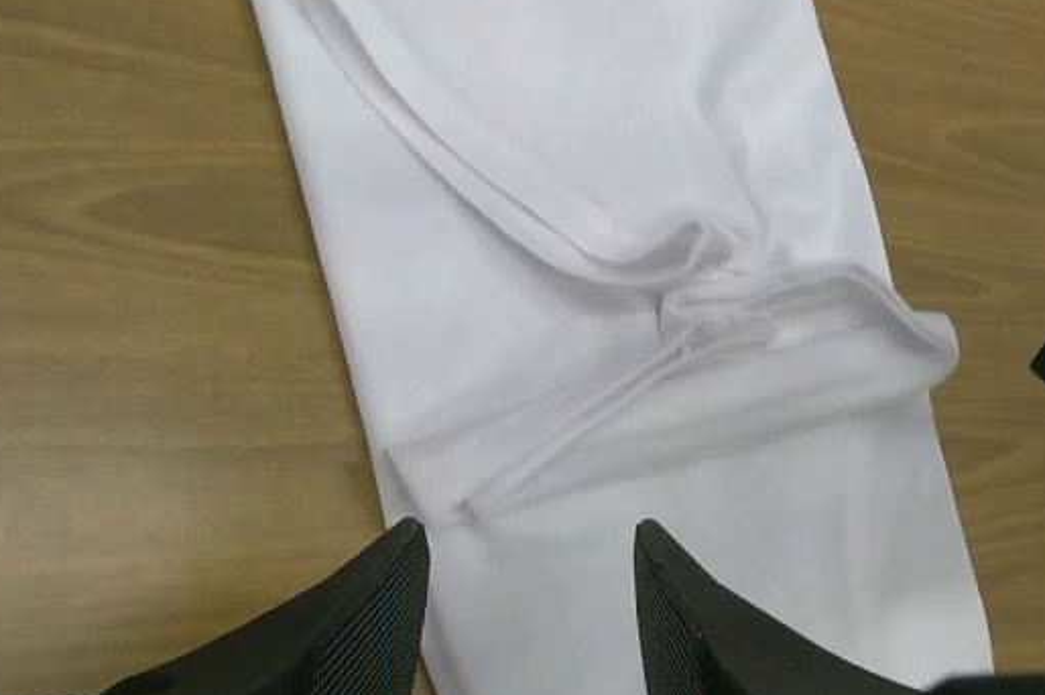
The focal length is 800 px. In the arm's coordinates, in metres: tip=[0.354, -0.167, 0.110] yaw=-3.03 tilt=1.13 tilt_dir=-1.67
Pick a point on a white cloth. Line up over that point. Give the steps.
White cloth: at (621, 307)
Where the gripper would land: (406, 563)
Error right in the image ≈ 0.072 m
Error up in the image ≈ 0.089 m
Image right, in the arm's axes = (cos(yaw), sin(yaw)) = (cos(-3.03), sin(-3.03)) = (-0.994, -0.111)
Image up, in the arm's axes = (-sin(yaw), cos(yaw)) = (0.111, -0.994)
Move = error right × image right + error up × image up = 0.072 × (-0.994, -0.111) + 0.089 × (0.111, -0.994) = (-0.062, -0.096) m
Goal = tip + move = (0.354, -0.167) + (-0.062, -0.096) = (0.292, -0.263) m
Distance to move = √((-0.062)² + (-0.096)²) = 0.114 m
Lined up to begin with (within 0.02 m)? 0.114 ≥ 0.02, so no
